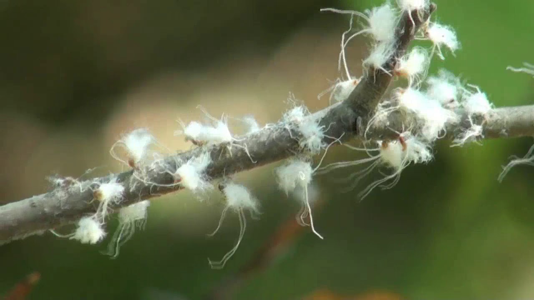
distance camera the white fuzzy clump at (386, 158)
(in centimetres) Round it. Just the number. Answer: 11
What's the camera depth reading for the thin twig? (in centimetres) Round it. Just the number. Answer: 10
